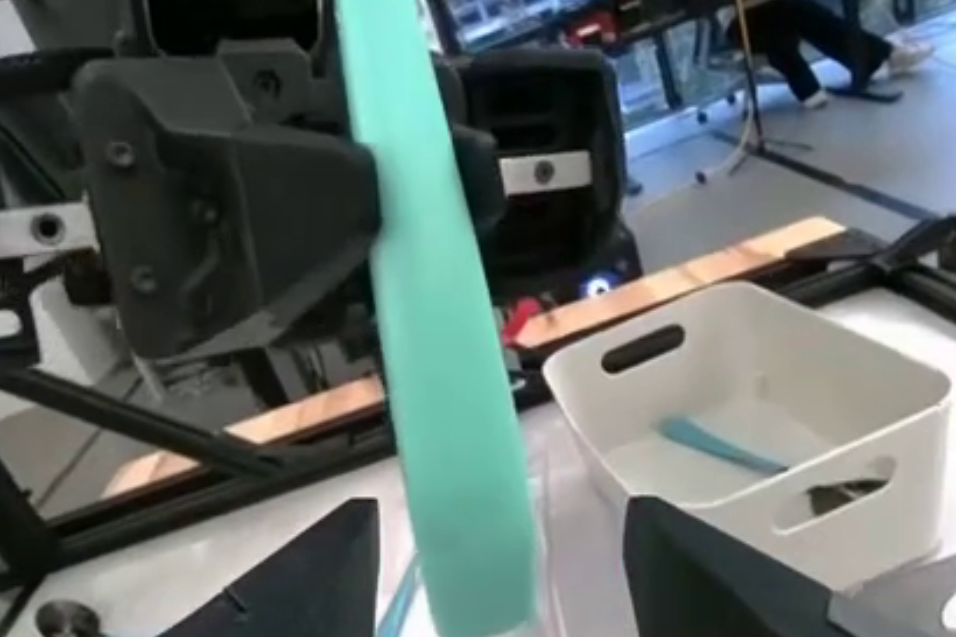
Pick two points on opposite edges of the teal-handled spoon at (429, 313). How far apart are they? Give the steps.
Real size ≈ 1.7 cm
Edges: (377, 322), (490, 303)
Apparent size = √((490 − 377)² + (322 − 303)²) = 115 px
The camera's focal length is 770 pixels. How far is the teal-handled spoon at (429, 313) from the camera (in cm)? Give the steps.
Depth = focal length × real size / apparent size = 770 × 1.7 / 115 = 11.4 cm
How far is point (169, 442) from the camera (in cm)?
62.1
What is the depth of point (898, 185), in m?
2.87
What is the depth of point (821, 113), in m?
4.09
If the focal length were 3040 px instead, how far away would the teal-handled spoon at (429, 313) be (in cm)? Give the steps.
Depth = focal length × real size / apparent size = 3040 × 1.7 / 115 = 44.9 cm
